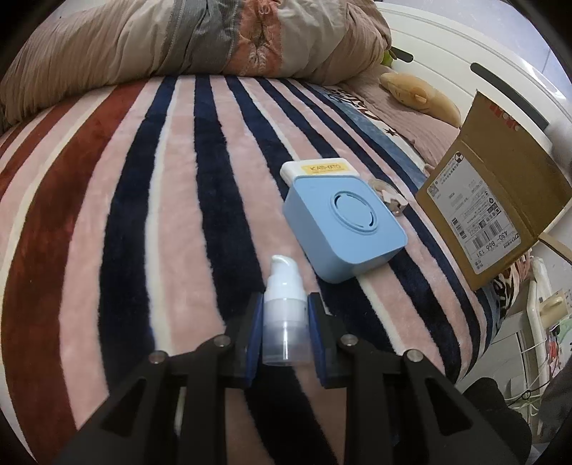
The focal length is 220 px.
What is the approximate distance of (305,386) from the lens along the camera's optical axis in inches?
3.86

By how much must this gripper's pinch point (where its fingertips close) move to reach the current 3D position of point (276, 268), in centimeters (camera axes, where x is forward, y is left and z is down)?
(-0.4, 0.5, -1.9)

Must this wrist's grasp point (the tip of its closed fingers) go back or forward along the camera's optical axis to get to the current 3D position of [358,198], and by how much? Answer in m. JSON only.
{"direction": "forward", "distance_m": 0.033}

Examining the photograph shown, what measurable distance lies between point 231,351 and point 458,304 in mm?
214

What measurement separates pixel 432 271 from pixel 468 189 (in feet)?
0.355

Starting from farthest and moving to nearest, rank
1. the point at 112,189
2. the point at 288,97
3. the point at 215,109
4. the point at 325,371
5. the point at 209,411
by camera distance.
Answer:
the point at 288,97 > the point at 215,109 > the point at 112,189 > the point at 325,371 > the point at 209,411

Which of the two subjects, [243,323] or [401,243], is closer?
[243,323]

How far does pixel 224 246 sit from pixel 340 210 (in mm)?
83

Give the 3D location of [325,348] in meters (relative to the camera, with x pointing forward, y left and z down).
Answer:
(0.074, -0.015, 0.040)

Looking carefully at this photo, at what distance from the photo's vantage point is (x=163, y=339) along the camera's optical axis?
91mm

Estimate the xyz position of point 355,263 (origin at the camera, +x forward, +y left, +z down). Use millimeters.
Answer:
(126, -42, 12)

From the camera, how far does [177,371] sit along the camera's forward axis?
0.206ft

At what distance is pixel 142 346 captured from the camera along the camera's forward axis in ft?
0.275

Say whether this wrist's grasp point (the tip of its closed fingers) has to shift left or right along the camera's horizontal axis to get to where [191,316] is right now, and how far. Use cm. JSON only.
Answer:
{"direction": "left", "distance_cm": 4.9}

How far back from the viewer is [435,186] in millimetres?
223

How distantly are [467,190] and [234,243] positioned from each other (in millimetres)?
250

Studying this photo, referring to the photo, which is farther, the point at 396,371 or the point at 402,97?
the point at 402,97

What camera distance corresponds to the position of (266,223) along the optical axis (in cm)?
15.6

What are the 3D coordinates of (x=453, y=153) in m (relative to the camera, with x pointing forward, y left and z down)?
(0.186, -0.199, -0.105)

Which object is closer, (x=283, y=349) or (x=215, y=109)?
(x=283, y=349)

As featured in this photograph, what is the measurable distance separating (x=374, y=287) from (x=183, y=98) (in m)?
0.359

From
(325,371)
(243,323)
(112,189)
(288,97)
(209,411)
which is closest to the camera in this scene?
(209,411)

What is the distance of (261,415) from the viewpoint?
8.3cm

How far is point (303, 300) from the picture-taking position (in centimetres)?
11.2

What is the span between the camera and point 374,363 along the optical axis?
0.063 metres

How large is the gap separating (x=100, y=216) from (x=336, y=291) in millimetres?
176

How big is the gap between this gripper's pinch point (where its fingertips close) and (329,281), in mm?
32
